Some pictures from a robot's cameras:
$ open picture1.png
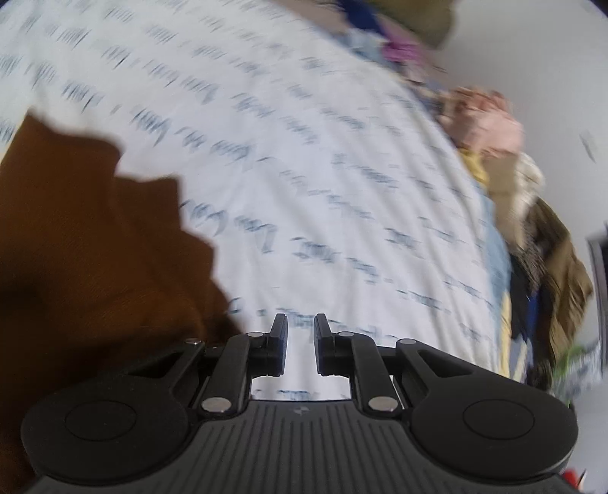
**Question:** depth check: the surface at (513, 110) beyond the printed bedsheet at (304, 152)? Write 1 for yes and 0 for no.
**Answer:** 1

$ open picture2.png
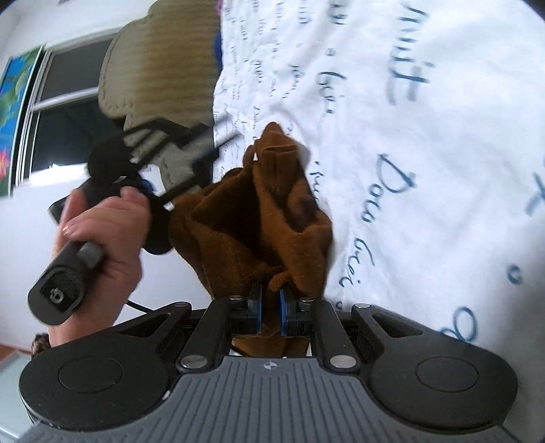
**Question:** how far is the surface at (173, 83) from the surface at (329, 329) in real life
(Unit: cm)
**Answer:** That's roughly 156.5 centimeters.

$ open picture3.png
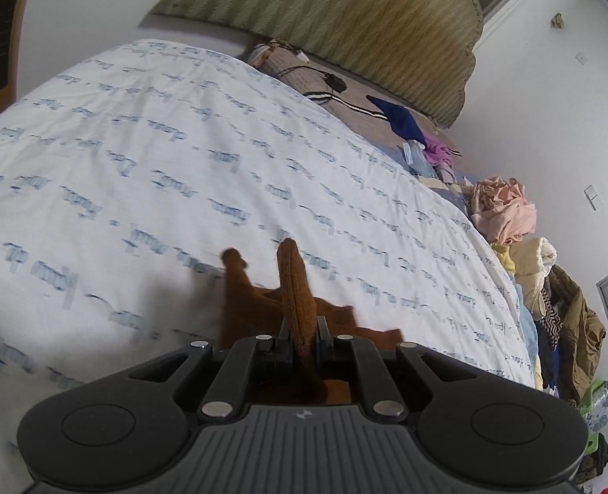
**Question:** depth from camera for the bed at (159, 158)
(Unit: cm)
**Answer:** I'd estimate 25.3 centimeters.

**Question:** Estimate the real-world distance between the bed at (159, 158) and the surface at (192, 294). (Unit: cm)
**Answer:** Looks like 14.2 centimeters.

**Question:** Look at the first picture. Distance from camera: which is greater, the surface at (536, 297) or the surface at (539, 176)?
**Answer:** The surface at (536, 297) is the farther one.

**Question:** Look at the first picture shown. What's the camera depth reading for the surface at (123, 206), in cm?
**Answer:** Estimated at 16.5 centimeters.

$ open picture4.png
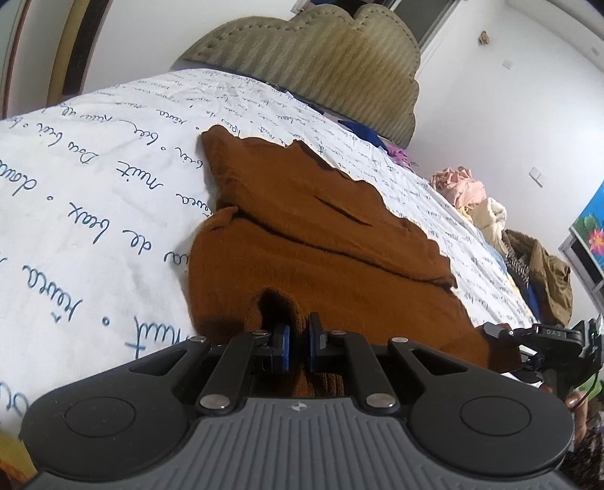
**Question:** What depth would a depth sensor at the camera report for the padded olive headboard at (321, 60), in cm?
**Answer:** Depth: 122.8 centimeters.

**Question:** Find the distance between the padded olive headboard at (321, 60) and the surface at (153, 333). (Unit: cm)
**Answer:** I'd say 152.4 centimeters.

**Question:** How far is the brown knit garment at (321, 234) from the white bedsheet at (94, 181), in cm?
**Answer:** Just about 22.1 centimeters.

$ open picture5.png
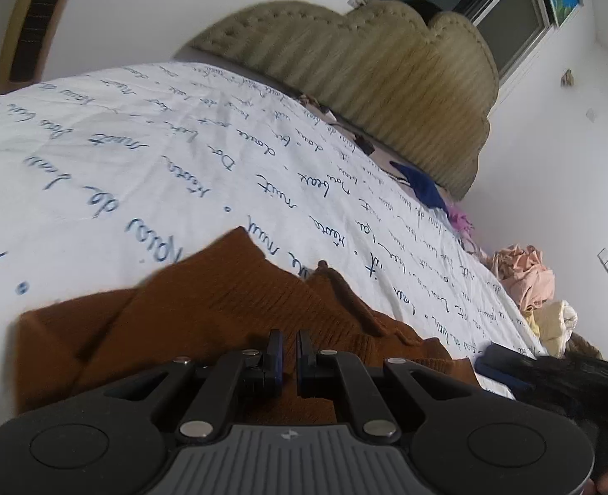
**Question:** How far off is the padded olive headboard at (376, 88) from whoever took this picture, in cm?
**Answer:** Looks like 112.0 centimeters.

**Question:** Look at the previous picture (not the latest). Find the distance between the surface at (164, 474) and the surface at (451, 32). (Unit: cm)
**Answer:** About 259.9 centimeters apart.

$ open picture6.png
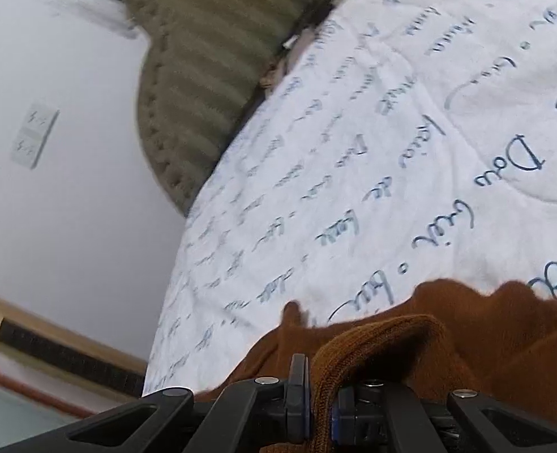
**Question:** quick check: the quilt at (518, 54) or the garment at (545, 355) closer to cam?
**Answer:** The garment, I think.

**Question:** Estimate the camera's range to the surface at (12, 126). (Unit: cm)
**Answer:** 102.2 centimeters, roughly.

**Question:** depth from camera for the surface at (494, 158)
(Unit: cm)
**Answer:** Approximately 18.0 centimeters.

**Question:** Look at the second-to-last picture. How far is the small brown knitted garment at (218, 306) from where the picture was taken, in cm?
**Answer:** 14.7 centimeters.

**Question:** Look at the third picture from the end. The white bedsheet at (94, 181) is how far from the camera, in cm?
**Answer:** Looks like 17.0 centimeters.

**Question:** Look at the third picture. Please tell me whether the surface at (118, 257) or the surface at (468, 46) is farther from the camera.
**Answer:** The farther one is the surface at (468, 46).

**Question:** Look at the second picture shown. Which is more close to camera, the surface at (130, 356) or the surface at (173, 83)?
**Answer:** The surface at (130, 356) is nearer the lens.

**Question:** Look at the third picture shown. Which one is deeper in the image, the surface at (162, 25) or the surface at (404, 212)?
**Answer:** It would be the surface at (162, 25).

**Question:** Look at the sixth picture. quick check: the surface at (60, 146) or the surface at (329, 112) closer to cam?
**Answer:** Going with the surface at (329, 112).

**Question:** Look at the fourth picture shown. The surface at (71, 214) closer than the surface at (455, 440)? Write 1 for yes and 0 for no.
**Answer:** 0

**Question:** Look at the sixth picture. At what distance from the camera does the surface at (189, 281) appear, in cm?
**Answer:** About 58.1 centimeters.

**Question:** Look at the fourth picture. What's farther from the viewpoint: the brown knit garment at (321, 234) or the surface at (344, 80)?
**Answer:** The surface at (344, 80) lies farther out.

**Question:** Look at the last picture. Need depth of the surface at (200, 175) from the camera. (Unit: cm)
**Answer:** The depth is 113.3 centimeters.

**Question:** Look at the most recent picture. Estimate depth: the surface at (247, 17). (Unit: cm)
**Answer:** About 109.9 centimeters.

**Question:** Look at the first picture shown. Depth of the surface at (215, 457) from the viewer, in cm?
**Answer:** Its depth is about 4.4 centimeters.

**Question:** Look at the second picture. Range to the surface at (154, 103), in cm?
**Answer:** About 119.7 centimeters from the camera.

